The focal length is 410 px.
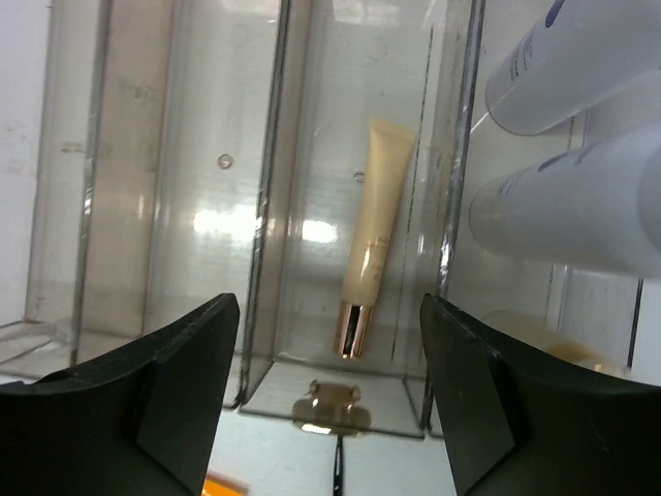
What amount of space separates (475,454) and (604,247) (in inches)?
2.50

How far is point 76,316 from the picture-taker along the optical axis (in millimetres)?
184

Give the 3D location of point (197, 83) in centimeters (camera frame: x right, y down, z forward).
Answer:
(-7.5, -9.4, 23.4)

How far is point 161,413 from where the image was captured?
3.35 inches

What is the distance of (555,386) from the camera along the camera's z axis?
0.063 meters

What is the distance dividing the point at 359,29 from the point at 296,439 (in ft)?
0.774

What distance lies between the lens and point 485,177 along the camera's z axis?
22.3 cm

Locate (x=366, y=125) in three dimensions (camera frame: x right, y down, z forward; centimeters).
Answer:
(2.2, -6.7, 22.7)

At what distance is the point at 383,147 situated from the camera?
22.0 cm

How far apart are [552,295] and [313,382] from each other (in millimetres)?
138

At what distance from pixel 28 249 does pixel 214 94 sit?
0.484 ft

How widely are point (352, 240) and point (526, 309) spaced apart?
4.05 inches

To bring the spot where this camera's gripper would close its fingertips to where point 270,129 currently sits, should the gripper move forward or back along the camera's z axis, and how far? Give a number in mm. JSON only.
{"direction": "forward", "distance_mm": 23}

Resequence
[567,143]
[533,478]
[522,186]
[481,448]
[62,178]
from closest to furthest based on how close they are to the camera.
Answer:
[533,478], [481,448], [522,186], [567,143], [62,178]

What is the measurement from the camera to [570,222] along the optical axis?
119 mm

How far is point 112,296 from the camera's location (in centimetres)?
20.9

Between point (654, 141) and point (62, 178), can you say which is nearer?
point (654, 141)

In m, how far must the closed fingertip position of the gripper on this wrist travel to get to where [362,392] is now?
0.078

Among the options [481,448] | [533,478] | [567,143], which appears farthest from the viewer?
[567,143]

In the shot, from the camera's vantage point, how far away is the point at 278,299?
0.232 metres

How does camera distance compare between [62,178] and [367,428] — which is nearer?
[367,428]

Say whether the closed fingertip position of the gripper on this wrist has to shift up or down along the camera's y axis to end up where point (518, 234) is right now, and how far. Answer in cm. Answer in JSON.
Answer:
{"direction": "up", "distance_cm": 2.6}

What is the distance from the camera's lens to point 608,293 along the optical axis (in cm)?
21.9

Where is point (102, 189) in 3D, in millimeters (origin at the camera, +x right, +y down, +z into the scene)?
(-105, -27, 190)

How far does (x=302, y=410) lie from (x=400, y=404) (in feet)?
0.154

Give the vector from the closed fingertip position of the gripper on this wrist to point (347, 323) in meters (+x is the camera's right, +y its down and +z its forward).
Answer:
(0.011, 0.022, 0.074)
